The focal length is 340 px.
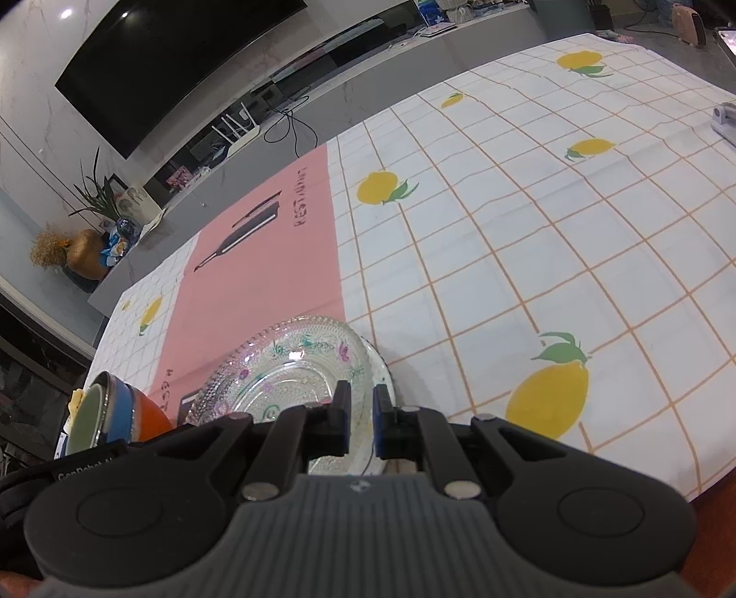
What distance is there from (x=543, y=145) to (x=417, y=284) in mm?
181

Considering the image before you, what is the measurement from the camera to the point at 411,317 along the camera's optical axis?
0.23 metres

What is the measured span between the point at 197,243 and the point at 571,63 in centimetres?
67.1

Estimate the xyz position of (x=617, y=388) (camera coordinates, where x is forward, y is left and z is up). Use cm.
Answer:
(13.3, -12.6, -3.9)

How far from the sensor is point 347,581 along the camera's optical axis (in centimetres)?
3.5

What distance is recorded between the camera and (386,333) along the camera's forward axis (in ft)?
0.76

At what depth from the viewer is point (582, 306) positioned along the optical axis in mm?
167

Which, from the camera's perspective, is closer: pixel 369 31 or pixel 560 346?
pixel 560 346

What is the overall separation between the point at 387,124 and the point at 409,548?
1.623ft

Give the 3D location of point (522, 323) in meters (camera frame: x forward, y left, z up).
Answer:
(0.184, -0.091, -0.007)

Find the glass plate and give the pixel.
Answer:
(285, 368)

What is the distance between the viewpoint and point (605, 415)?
0.428 feet

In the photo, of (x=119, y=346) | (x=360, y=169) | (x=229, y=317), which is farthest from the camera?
(x=119, y=346)

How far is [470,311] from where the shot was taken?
0.21 meters

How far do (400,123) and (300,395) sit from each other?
0.39 metres

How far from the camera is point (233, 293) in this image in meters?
0.38

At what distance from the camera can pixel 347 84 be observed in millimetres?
1196

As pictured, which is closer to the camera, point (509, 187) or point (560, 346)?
point (560, 346)
